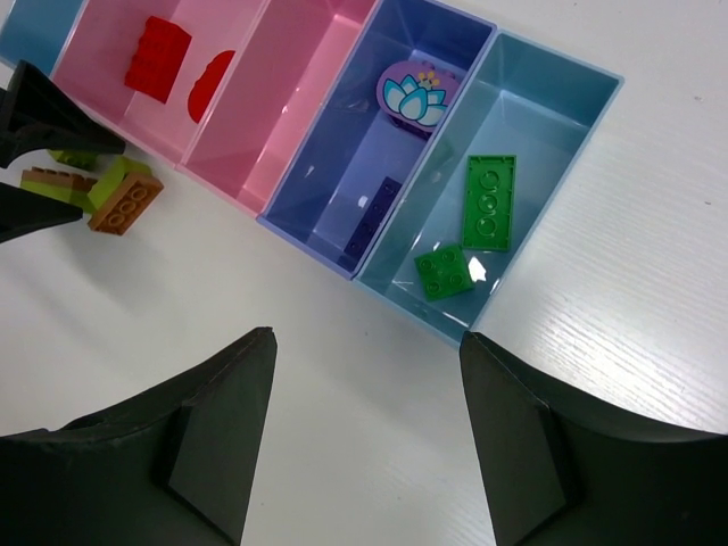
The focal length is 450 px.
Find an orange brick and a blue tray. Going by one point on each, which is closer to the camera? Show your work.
Orange brick: pixel (140, 188), depth ≈ 37.9 cm
Blue tray: pixel (535, 102), depth ≈ 30.5 cm
Compare the depths: 30.5 < 37.9
Closer: blue tray
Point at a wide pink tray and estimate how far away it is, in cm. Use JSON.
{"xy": [291, 46], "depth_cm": 33.0}
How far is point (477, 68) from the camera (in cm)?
25.0
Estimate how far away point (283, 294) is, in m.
0.36
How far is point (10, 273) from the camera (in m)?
0.44
